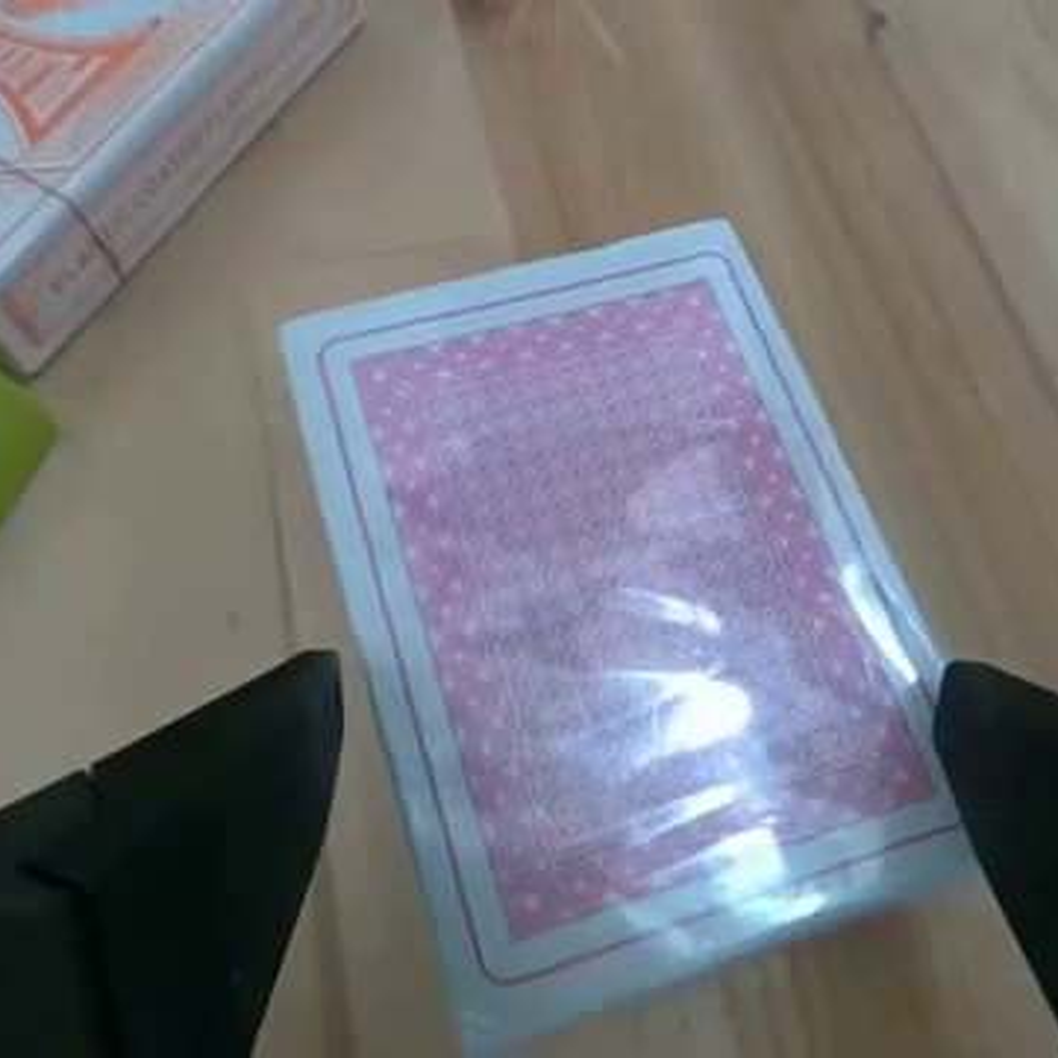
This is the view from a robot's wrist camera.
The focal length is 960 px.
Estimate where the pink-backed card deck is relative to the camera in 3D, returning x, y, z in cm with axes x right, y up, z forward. (1.3, -1.8, 12.8)
